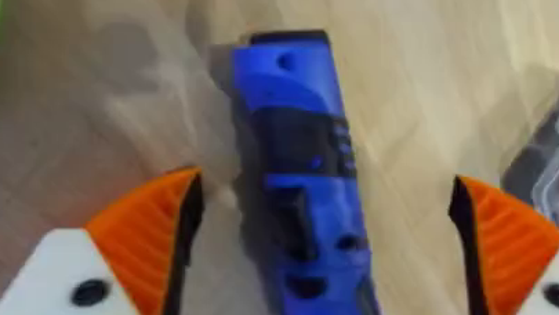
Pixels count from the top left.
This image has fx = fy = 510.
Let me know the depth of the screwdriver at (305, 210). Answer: 7.6 inches.
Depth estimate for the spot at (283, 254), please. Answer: 8.2 inches.
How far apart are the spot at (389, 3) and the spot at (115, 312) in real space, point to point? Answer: 7.4 inches.
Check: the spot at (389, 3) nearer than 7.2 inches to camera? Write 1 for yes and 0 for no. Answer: 0
